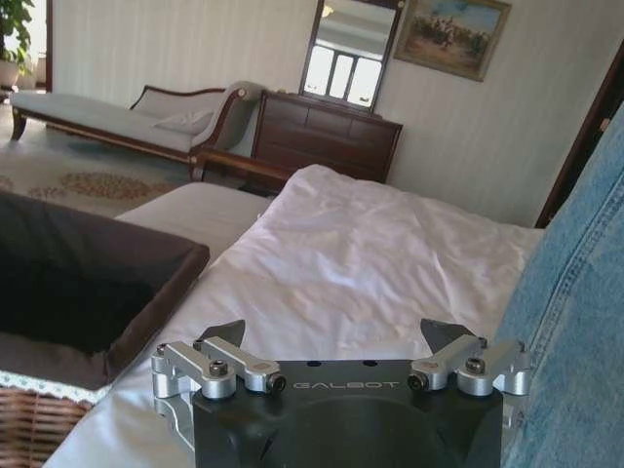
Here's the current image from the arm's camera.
Out of the surface at (280, 258) and the surface at (589, 100), closest to the camera is the surface at (280, 258).
Of the two, the surface at (81, 168) and the surface at (546, 194), the one nearest the camera is the surface at (81, 168).
The surface at (557, 58) has a depth from the camera of 3.03 m.
In camera coordinates, the surface at (382, 240) has a depth of 0.99 m.
The picture puts the surface at (300, 78) at a depth of 3.19 m.
The surface at (546, 194) and the surface at (81, 168) sit about 3.76 m from each other.
